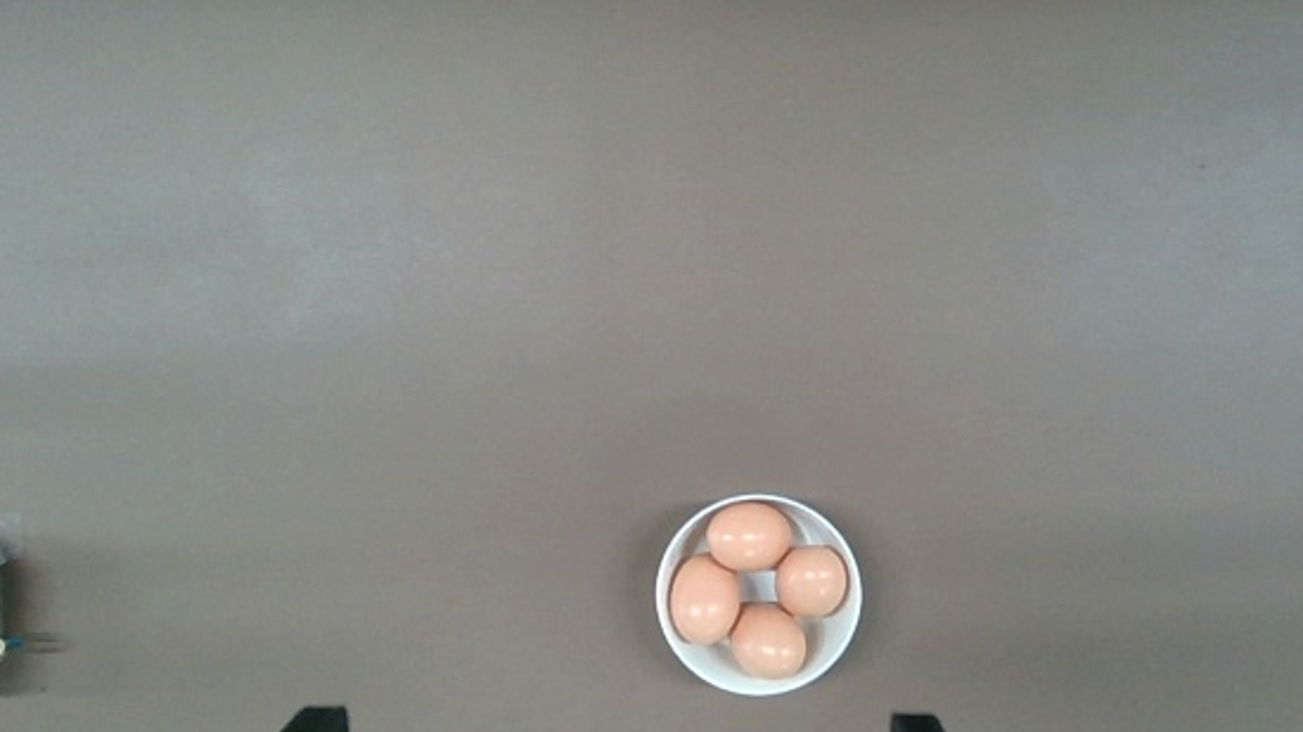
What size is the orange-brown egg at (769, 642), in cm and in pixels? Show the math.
Real span ~ 4.5 cm
Opposite edges: (734, 625), (804, 660)
Apparent span = sqrt((804 - 734)**2 + (660 - 625)**2) = 78 px
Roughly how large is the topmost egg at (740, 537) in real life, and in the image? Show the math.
Real span ~ 4.8 cm
Opposite edges: (707, 537), (790, 537)
Apparent span = 790 - 707 = 83 px
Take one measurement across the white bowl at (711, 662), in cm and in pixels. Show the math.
Real span ~ 12.0 cm
Opposite edges: (657, 595), (861, 595)
Apparent span = 861 - 657 = 204 px
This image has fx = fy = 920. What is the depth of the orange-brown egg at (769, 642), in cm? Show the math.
Distance = focal length * real span / apparent span = 920 * 4.5 / 78 = 53.1 cm
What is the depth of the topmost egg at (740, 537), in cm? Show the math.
Distance = focal length * real span / apparent span = 920 * 4.8 / 83 = 53.2 cm
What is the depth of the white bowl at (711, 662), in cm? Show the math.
Distance = focal length * real span / apparent span = 920 * 12.0 / 204 = 54.1 cm
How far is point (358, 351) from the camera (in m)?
0.582
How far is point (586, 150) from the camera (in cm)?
56.8
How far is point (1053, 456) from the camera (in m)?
0.567
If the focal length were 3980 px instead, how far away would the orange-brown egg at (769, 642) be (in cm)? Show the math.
Distance = focal length * real span / apparent span = 3980 * 4.5 / 78 = 229.6 cm
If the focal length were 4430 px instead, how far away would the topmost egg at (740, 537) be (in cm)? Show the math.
Distance = focal length * real span / apparent span = 4430 * 4.8 / 83 = 256.2 cm
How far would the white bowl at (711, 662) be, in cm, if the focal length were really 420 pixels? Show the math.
Distance = focal length * real span / apparent span = 420 * 12.0 / 204 = 24.7 cm
